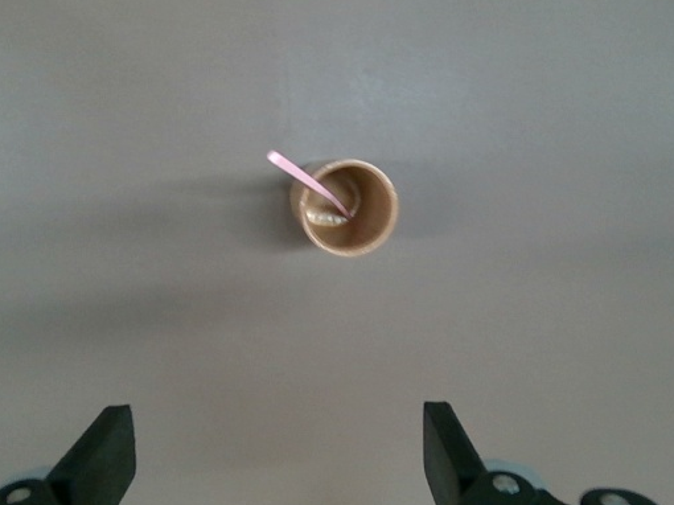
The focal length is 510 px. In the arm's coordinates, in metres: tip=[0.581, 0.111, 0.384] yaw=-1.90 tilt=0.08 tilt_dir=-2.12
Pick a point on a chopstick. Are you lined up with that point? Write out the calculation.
Chopstick: pixel (308, 183)
Where the gripper would land: (271, 236)
Gap right in the image ~ 0.029 m
Gap up in the image ~ 0.063 m
Image right, in the arm's axes = (cos(yaw), sin(yaw)) = (cos(-1.90), sin(-1.90)) = (-0.323, -0.946)
Image up, in the arm's axes = (-sin(yaw), cos(yaw)) = (0.946, -0.323)
Move = gap right * image right + gap up * image up = 0.029 * (-0.323, -0.946) + 0.063 * (0.946, -0.323) = (0.050, -0.048) m
New position = tip + move = (0.581, 0.111) + (0.050, -0.048) = (0.631, 0.063) m
Length of the move = sqrt(0.050**2 + (-0.048)**2) = 0.069 m
Lined up (within 0.02 m)? 0.069 >= 0.02, so no
